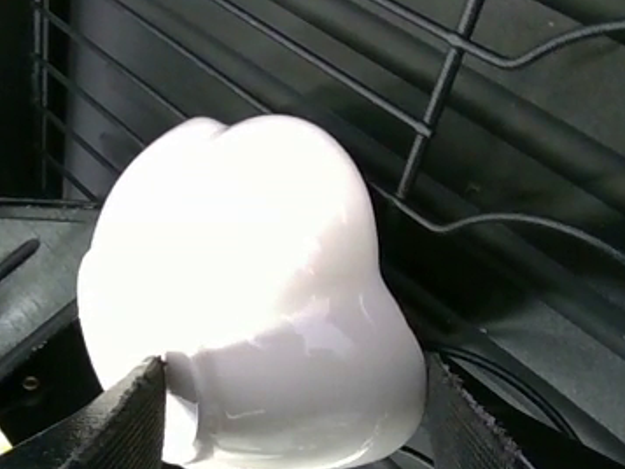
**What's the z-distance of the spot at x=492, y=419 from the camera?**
approximately 10.8cm

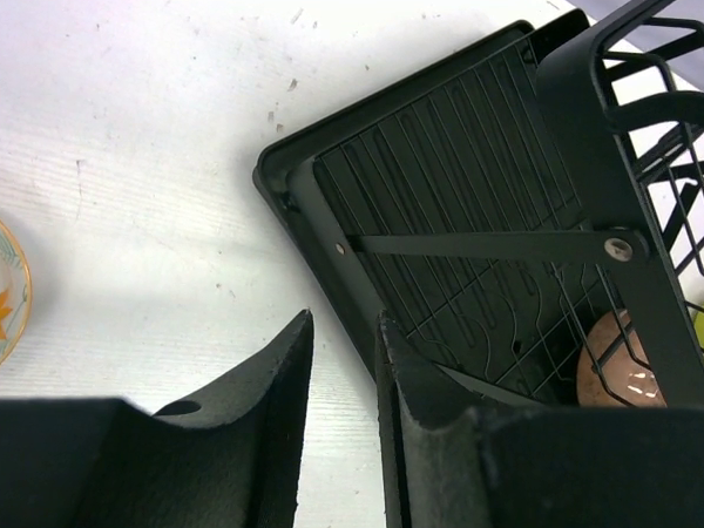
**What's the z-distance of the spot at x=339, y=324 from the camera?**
approximately 39.3cm

